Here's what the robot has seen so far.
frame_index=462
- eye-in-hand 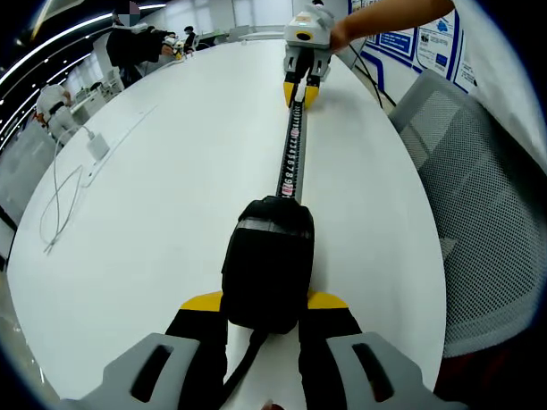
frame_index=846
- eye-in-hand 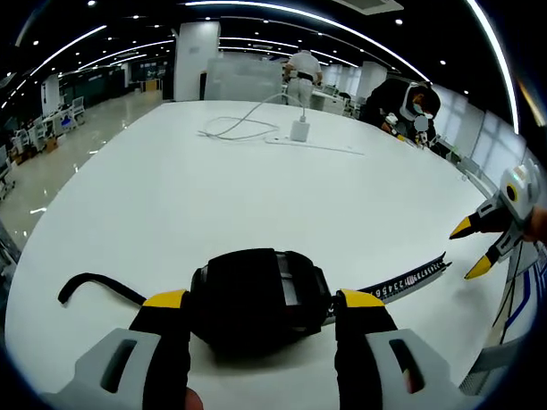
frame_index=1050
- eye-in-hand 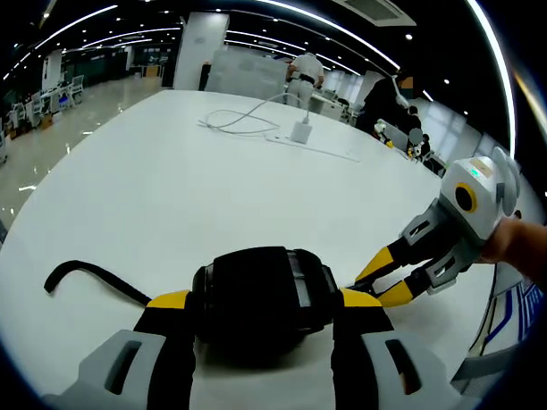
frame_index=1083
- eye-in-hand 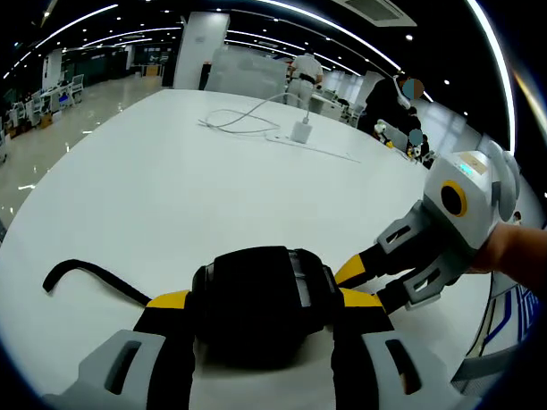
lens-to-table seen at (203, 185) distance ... 24.4 cm
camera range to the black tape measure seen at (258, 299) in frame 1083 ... 7.1 cm
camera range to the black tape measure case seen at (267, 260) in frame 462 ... 8.2 cm
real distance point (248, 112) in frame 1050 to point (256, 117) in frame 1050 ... 5.2 cm
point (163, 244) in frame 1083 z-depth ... 16.0 cm
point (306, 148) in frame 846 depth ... 44.4 cm
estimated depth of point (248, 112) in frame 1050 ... 59.4 cm
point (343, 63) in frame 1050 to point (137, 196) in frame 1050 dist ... 697.5 cm
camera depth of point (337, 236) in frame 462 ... 17.7 cm
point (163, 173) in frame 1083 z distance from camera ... 23.9 cm
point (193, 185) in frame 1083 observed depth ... 23.7 cm
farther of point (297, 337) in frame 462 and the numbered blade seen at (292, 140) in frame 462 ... the numbered blade seen at (292, 140) in frame 462
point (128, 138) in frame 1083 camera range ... 28.5 cm
